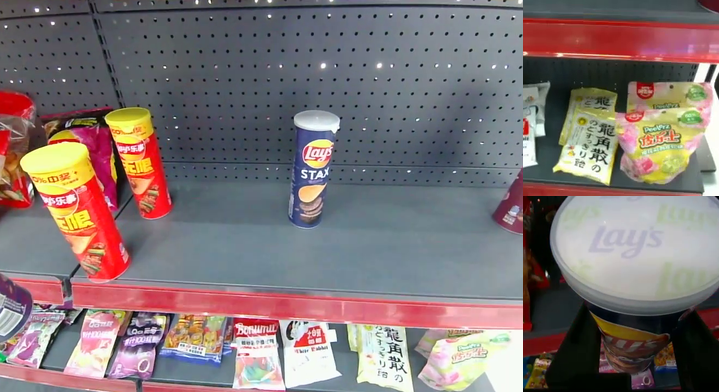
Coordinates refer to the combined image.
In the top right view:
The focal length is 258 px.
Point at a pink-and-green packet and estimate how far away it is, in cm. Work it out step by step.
Pixel: (666, 132)
Edges: (623, 149), (698, 144)
Span in the image = √((698 - 623)² + (149 - 144)²) = 75 px
Real span ≈ 15.5 cm
Distance from the camera = focal length × real span / span in the image = 258 × 15.5 / 75 = 53.3 cm
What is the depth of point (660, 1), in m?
0.293
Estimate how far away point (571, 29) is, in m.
0.273
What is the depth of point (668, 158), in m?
0.537
